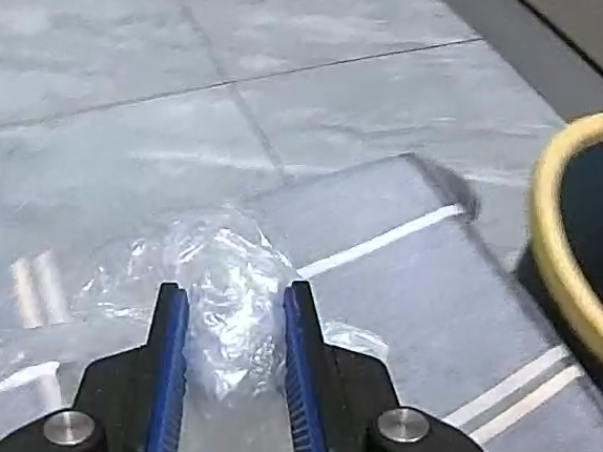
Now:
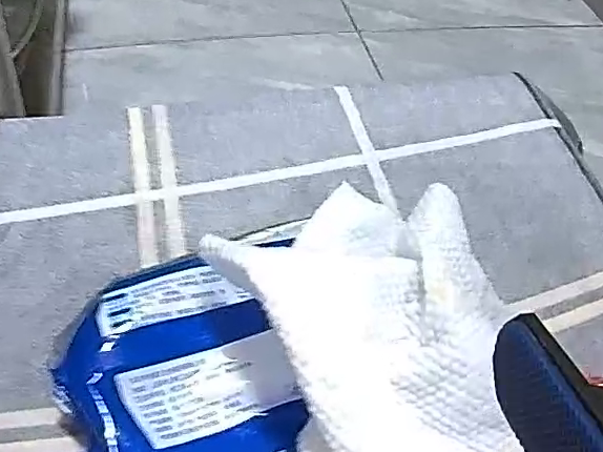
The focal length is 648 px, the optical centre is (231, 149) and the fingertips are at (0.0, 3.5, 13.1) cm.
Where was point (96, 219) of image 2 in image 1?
[0, 402]
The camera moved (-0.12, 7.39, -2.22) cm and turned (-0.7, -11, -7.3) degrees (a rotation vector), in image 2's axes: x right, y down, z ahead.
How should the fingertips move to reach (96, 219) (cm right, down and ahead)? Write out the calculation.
Match in image 1: (0, 402)
Lens distortion: too large to triangulate
Depth ≈ 33.4 cm
Right of the camera ≈ -7.1 cm
Down from the camera ≈ 3.7 cm
Offset = (right, down, depth) - fingertips = (-7.1, 3.7, 33.4) - (0.0, 3.5, 13.1) = (-7.1, 0.2, 20.3) cm
Between the fingers? no
